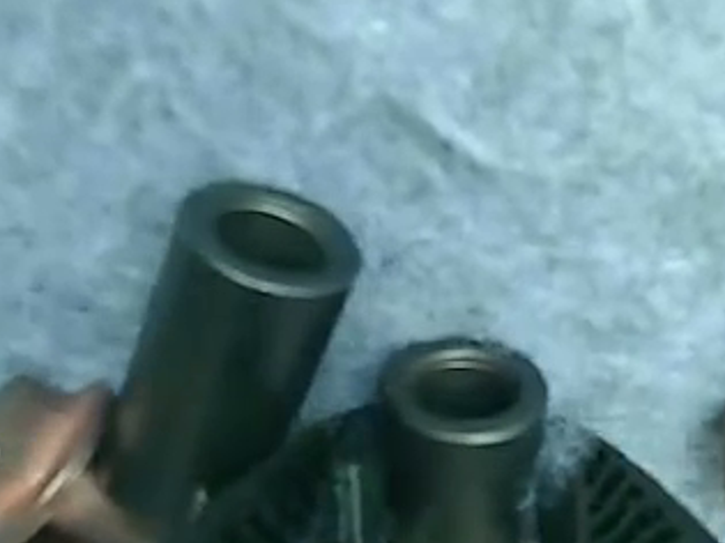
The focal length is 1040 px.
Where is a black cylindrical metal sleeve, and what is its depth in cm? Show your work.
Position in the image: (461, 399)
Opposite edges: (391, 504), (526, 505)
Size in pixels = sqrt((526 - 391)^2 + (505 - 504)^2) = 135 px
Actual size: about 1.4 cm
Depth = focal length * actual size / size in pixels = 1040 * 1.4 / 135 = 10.8 cm
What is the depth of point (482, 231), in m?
0.108
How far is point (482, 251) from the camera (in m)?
0.110
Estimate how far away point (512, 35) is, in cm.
9.8
